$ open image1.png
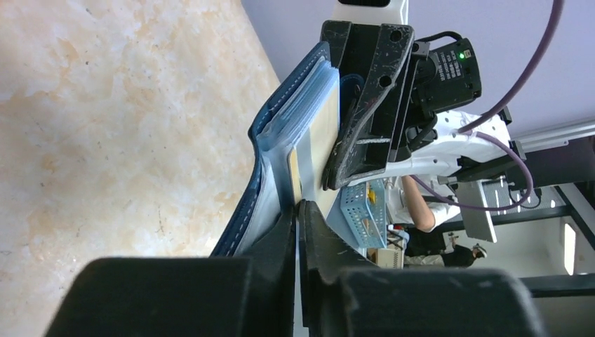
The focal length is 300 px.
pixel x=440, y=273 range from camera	3.3 centimetres
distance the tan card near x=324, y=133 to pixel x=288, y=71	65.9 centimetres
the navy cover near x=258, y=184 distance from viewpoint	10.7 centimetres
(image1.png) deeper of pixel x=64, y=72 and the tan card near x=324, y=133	Pixel x=64, y=72
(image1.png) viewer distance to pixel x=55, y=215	24.2 centimetres
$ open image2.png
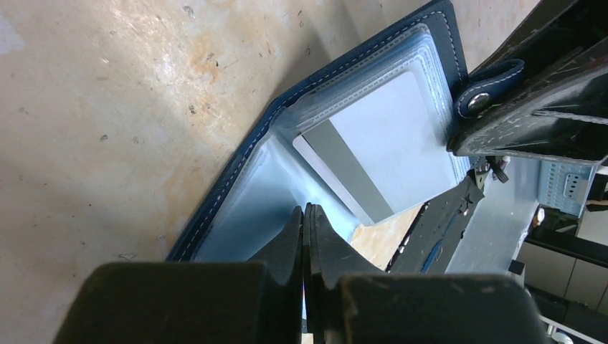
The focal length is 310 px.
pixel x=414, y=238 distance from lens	27.1 centimetres
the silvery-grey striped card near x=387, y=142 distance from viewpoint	13.8 centimetres
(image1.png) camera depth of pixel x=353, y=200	88.5 centimetres
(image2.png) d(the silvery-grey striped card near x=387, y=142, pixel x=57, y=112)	11.7 centimetres
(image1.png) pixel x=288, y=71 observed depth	76.4 centimetres
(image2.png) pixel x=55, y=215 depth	8.6 centimetres
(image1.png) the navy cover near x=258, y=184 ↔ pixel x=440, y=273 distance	8.0 centimetres
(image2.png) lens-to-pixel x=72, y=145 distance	8.5 centimetres
